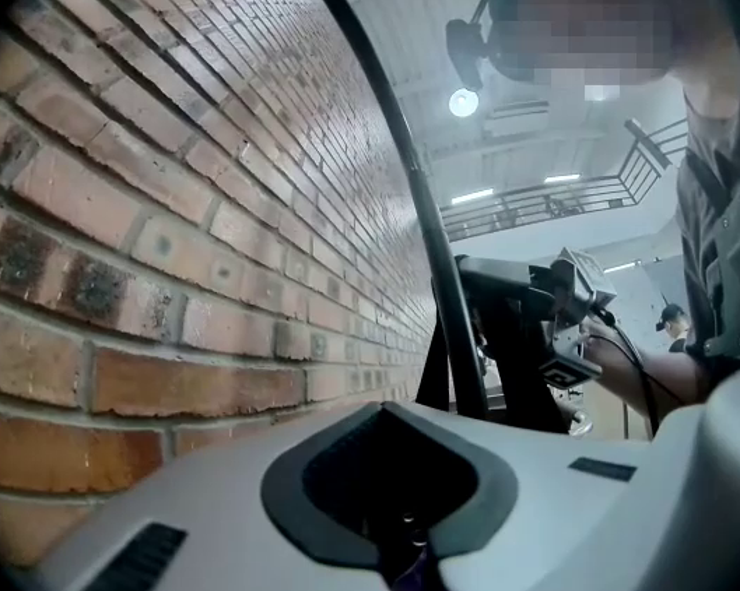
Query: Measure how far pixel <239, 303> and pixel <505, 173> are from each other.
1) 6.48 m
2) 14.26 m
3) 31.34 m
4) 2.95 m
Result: 1)
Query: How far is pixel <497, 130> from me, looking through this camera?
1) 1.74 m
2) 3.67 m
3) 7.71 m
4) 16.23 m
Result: 2)
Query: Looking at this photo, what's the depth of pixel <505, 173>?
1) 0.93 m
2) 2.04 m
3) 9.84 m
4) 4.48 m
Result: 4)
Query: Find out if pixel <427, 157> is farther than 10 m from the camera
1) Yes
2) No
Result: 2)
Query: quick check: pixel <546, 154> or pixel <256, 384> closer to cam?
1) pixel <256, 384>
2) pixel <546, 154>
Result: 1)
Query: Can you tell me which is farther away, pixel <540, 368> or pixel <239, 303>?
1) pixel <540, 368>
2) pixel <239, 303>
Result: 2)
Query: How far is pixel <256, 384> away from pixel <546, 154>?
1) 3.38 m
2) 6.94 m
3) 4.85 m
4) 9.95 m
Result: 2)
